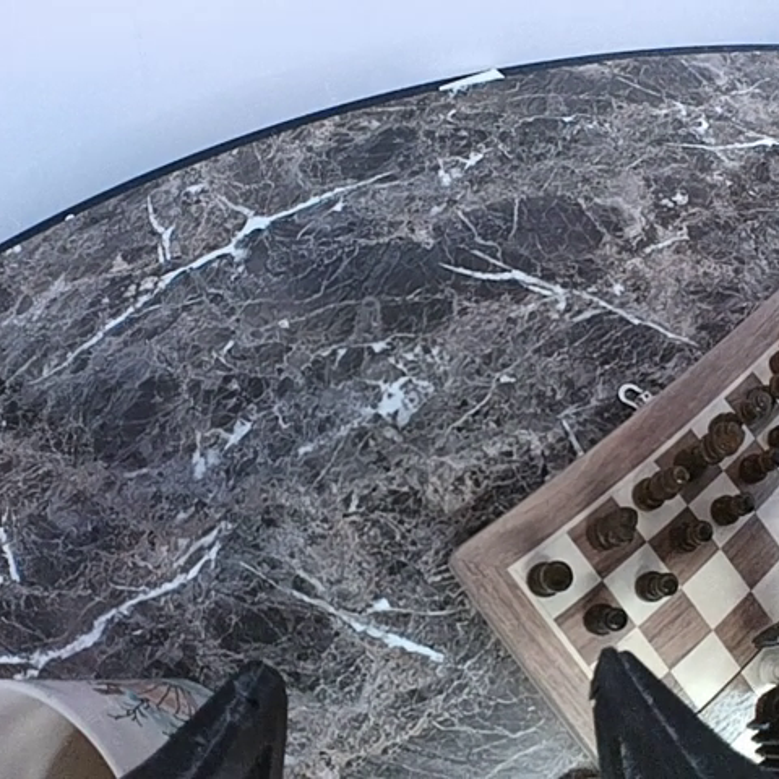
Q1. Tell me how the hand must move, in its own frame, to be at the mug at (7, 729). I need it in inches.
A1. left 5.8 / down 2.8 / forward 0.3

